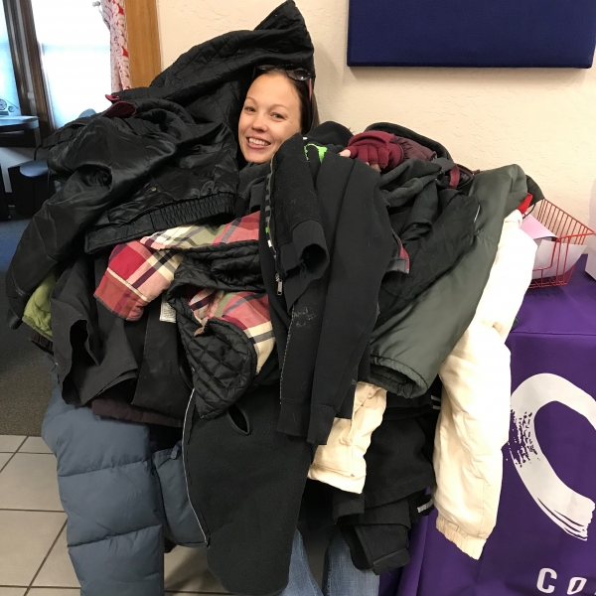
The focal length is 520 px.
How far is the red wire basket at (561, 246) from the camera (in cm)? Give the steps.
Opposite edges: (545, 199), (545, 287)
True size ≈ 21.7 cm
Apparent size = 287 - 199 = 88 px
Distance from the camera = focal length × true size / apparent size = 520 × 21.7 / 88 = 128.2 cm
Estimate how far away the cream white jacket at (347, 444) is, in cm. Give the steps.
Opposite edges: (367, 383), (333, 487)
True size ≈ 16.6 cm
Apparent size = √((367 - 333)² + (487 - 383)²) = 109 px
Distance from the camera = focal length × true size / apparent size = 520 × 16.6 / 109 = 79.2 cm
